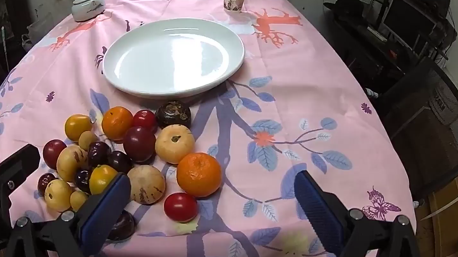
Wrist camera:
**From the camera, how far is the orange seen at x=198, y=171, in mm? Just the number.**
181

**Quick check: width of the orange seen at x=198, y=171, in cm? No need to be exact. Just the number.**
4

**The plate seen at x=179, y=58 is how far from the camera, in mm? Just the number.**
348

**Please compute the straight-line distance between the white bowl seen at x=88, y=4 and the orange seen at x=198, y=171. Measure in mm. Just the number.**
684

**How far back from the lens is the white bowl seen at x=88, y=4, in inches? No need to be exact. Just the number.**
19

